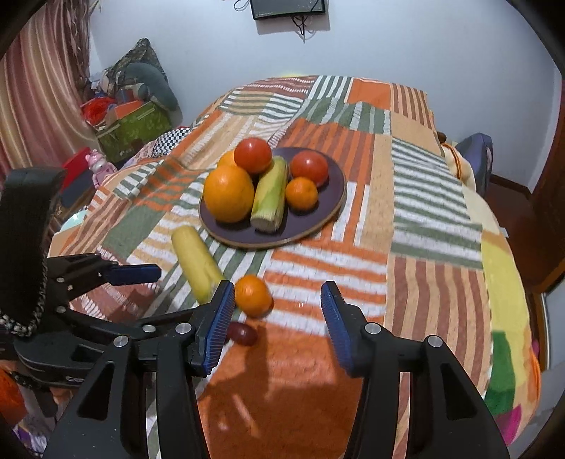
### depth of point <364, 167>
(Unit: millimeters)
293 mm

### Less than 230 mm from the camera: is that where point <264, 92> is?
No

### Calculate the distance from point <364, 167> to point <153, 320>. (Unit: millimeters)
313 mm

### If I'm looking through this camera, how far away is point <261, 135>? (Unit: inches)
15.6 in

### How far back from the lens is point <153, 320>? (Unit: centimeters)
11.0 cm

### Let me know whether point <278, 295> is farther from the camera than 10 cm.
Yes

